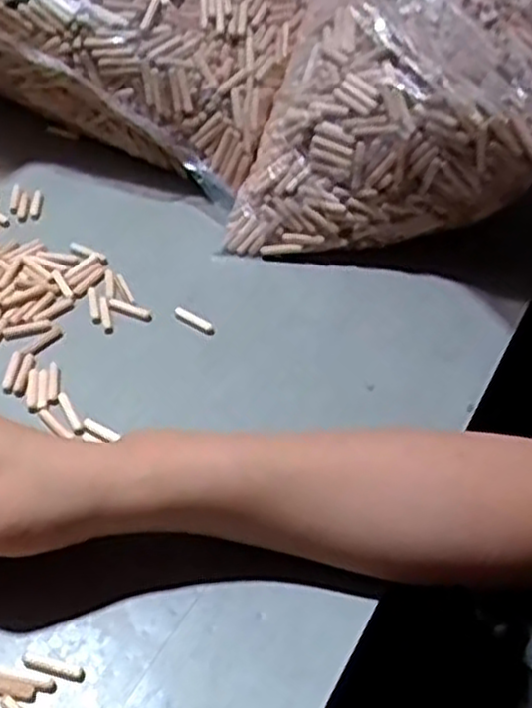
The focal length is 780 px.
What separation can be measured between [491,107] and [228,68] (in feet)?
0.623

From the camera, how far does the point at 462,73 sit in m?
0.451

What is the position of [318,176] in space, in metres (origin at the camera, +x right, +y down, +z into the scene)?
(0.034, -0.114, 0.517)

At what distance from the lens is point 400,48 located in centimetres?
48.4

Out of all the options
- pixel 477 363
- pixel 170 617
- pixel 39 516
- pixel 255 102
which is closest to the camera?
pixel 39 516

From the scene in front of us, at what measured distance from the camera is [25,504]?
1.081 feet

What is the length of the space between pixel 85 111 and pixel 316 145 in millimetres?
193

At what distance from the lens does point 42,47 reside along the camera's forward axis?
539 mm

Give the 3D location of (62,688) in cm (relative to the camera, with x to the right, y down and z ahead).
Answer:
(-9.2, 15.2, 33.9)

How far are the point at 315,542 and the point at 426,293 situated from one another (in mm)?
224

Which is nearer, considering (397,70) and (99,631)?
(99,631)

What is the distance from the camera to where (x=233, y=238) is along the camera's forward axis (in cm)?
54.7

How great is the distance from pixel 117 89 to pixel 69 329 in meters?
0.175

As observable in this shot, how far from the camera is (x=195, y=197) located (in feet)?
1.889

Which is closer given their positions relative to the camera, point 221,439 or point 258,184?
point 221,439

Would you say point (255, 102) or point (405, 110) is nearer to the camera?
point (405, 110)

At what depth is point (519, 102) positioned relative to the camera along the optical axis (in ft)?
1.513

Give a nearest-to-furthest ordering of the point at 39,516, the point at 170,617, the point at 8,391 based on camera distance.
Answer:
1. the point at 39,516
2. the point at 170,617
3. the point at 8,391

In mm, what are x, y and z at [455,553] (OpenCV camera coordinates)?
(89, 94, 366)

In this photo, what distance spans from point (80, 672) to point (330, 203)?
12.85 inches

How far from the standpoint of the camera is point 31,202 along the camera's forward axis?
569mm

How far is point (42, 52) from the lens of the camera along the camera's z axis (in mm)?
540

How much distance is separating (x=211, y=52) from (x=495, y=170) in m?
0.212
